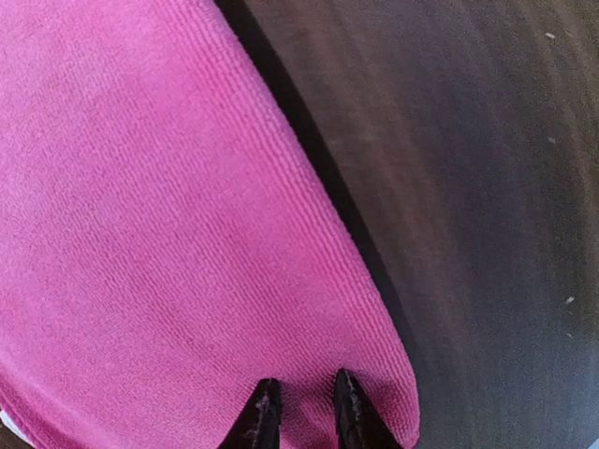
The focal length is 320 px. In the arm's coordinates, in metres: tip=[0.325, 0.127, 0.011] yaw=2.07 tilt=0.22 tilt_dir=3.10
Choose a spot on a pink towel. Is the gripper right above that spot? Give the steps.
Pink towel: at (182, 266)
Where the gripper would land: (309, 392)
Offset right in the picture ≈ -0.032 m
Offset up in the picture ≈ 0.045 m
Picture right, in the arm's axes = (cos(yaw), sin(yaw)) = (cos(2.07), sin(2.07)) = (-0.479, 0.878)
Picture up, in the arm's axes = (-sin(yaw), cos(yaw)) = (-0.878, -0.479)
Move = offset right × picture right + offset up × picture up = -0.032 × (-0.479, 0.878) + 0.045 × (-0.878, -0.479) = (-0.024, -0.050) m
Target = tip + move = (0.325, 0.127) + (-0.024, -0.050) = (0.301, 0.077) m
Distance to move = √((-0.024)² + (-0.050)²) = 0.055 m
Lined up (within 0.02 m)? 0.055 ≥ 0.02, so no
